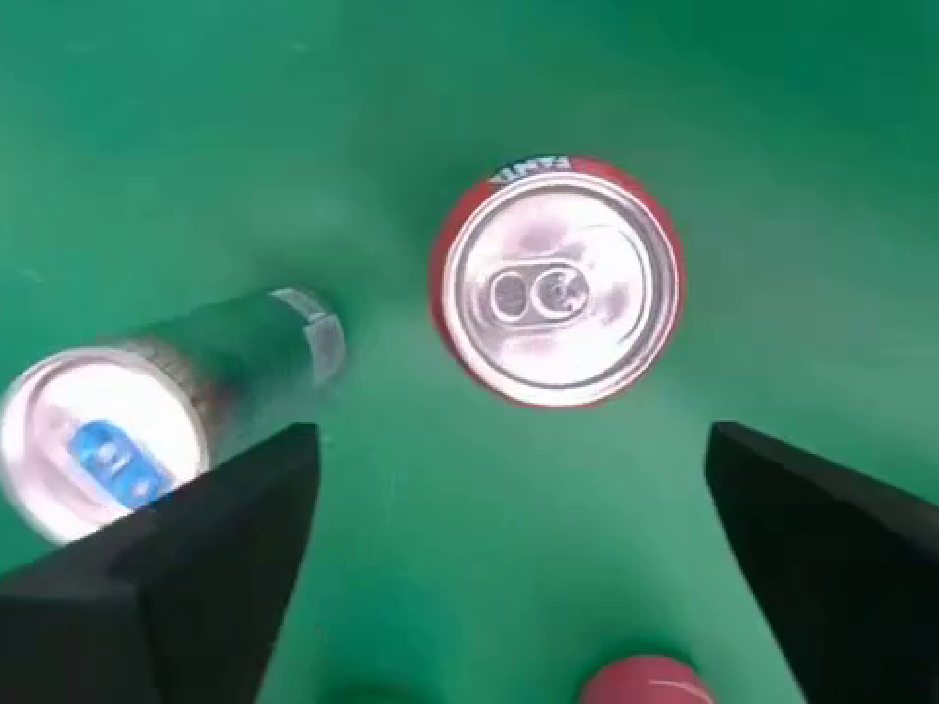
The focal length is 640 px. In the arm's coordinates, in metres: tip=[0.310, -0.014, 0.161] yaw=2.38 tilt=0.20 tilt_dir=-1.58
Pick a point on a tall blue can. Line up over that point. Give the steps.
Tall blue can: at (110, 435)
Spot straight below the gripper: (537, 387)
Offset right in the image ≈ -0.101 m
Offset up in the image ≈ -0.012 m
Image right, in the arm's axes = (cos(yaw), sin(yaw)) = (cos(2.38), sin(2.38)) = (-0.724, 0.690)
Image up, in the arm's axes = (-sin(yaw), cos(yaw)) = (-0.690, -0.724)
Move = offset right × image right + offset up × image up = -0.101 × (-0.724, 0.690) + (-0.012) × (-0.690, -0.724) = (0.081, -0.061) m
Goal = tip + move = (0.310, -0.014) + (0.081, -0.061) = (0.391, -0.075) m
Distance to move = √(0.081² + (-0.061)²) = 0.101 m
Lined up before the move (within 0.02 m)? 0.101 ≥ 0.02, so no
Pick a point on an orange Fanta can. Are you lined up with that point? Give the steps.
Orange Fanta can: at (558, 288)
Spot straight below the gripper: (537, 387)
Offset right in the image ≈ 0.004 m
Offset up in the image ≈ 0.023 m
Image right, in the arm's axes = (cos(yaw), sin(yaw)) = (cos(2.38), sin(2.38)) = (-0.724, 0.690)
Image up, in the arm's axes = (-sin(yaw), cos(yaw)) = (-0.690, -0.724)
Move = offset right × image right + offset up × image up = 0.004 × (-0.724, 0.690) + 0.023 × (-0.690, -0.724) = (-0.019, -0.014) m
Goal = tip + move = (0.310, -0.014) + (-0.019, -0.014) = (0.291, -0.028) m
Distance to move = √((-0.019)² + (-0.014)²) = 0.024 m
Lined up (within 0.02 m)? 0.024 ≥ 0.02, so no
